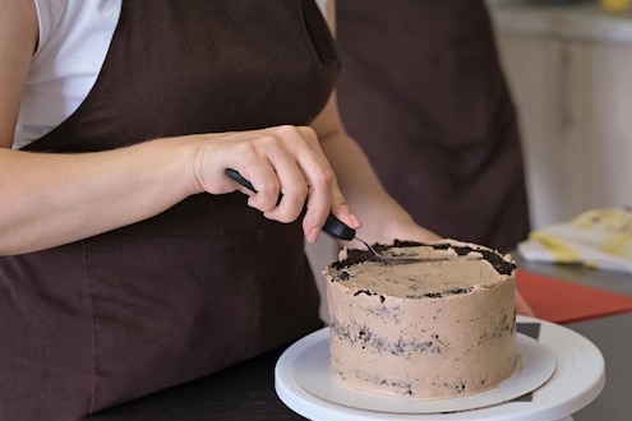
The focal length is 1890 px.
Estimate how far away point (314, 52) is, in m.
1.85
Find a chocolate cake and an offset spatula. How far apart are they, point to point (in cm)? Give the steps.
Chocolate cake: at (421, 319), depth ~ 156.9 cm
Offset spatula: at (337, 227), depth ~ 166.3 cm
Gap across the image ~ 10.7 cm
Depth gap = 166.3 - 156.9 = 9.4 cm
Straight-line distance = sqrt(gap across the image**2 + depth gap**2) = sqrt(10.7**2 + 9.4**2) = 14.2 cm
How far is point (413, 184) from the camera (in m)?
3.13
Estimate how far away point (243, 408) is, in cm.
175.4
